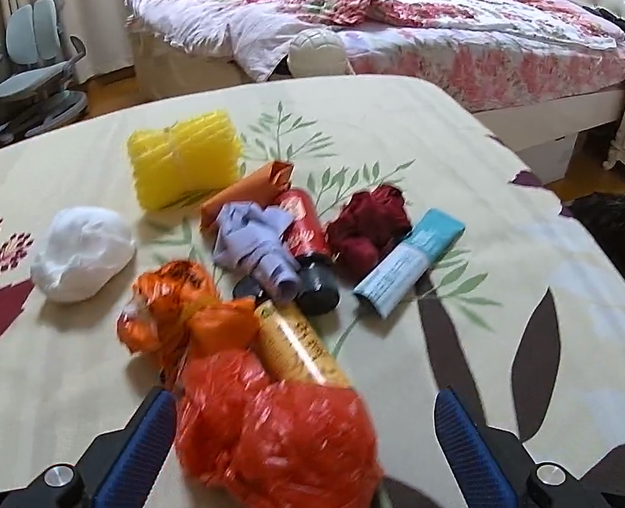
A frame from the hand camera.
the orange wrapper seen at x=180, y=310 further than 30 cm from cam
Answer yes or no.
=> No.
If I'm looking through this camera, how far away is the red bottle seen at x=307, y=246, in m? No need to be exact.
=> Approximately 0.19 m.
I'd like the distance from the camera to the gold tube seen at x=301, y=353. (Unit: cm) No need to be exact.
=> Approximately 15 cm.
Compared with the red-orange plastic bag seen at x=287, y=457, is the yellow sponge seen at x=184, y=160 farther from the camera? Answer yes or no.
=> Yes.
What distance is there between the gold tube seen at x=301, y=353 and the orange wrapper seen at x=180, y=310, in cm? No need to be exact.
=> Approximately 5 cm.
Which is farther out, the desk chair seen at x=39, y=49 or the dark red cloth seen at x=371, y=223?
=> The desk chair.
